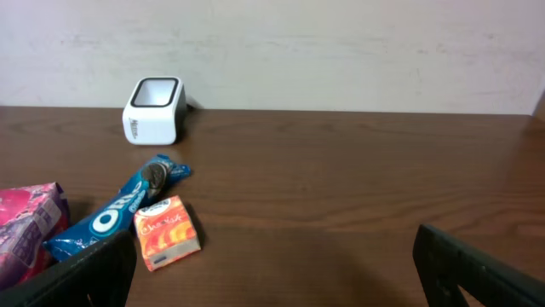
Still short of the packet located at (159,173) after the jaws advance 35 centimeters straight ahead? -> no
